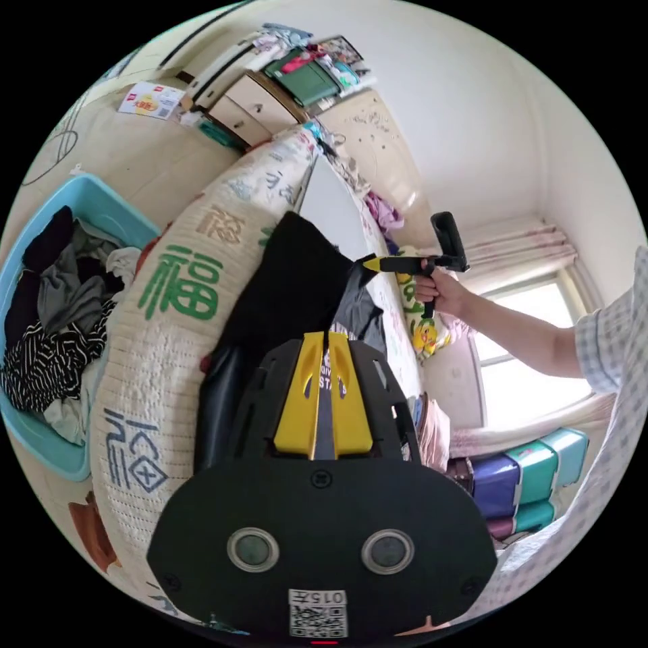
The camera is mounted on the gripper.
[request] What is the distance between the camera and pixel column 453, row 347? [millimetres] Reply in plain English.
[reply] From the viewpoint of this photo, pixel column 453, row 347 is 1800 millimetres away.
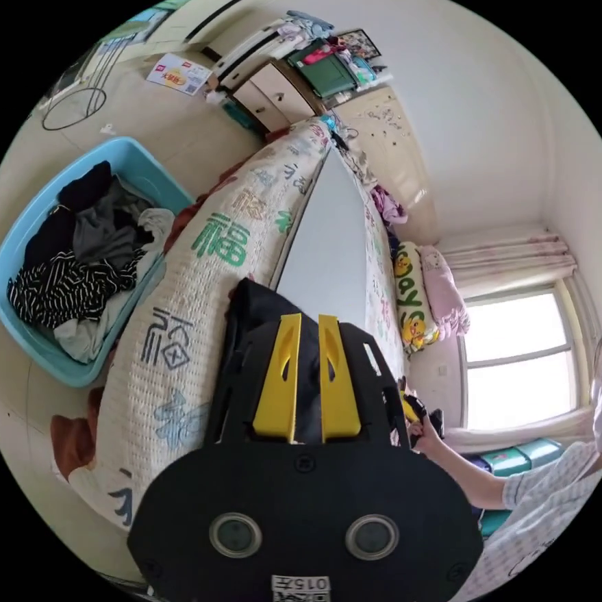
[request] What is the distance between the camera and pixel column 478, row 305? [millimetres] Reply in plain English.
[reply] From the viewpoint of this photo, pixel column 478, row 305 is 1800 millimetres away.
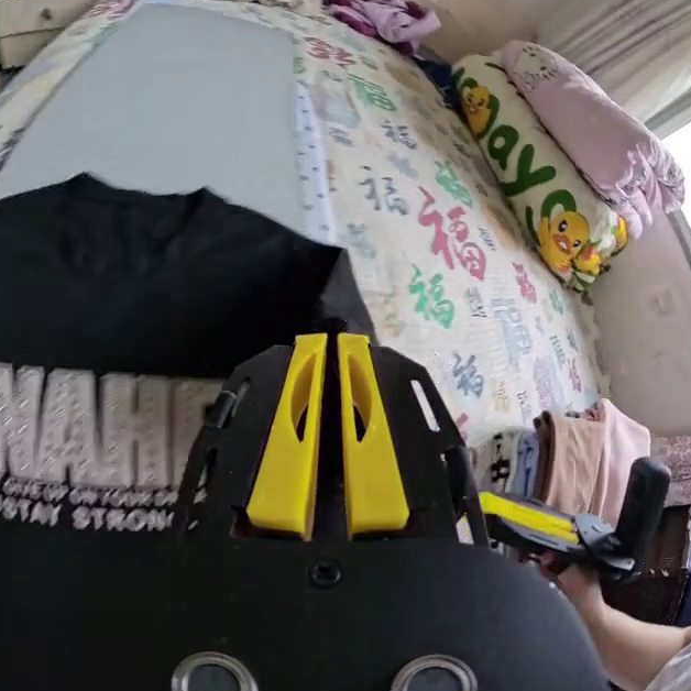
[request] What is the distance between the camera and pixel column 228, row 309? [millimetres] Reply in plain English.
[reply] From the viewpoint of this photo, pixel column 228, row 309 is 350 millimetres away.
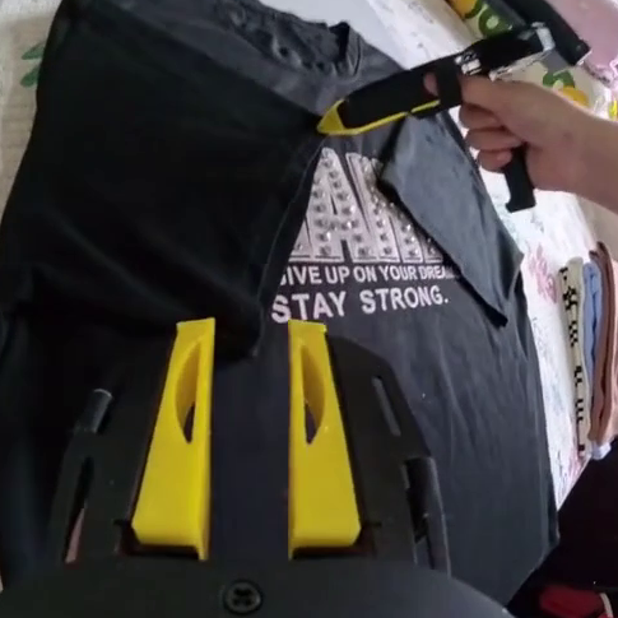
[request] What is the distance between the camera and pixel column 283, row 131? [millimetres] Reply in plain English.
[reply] From the viewpoint of this photo, pixel column 283, row 131 is 297 millimetres away.
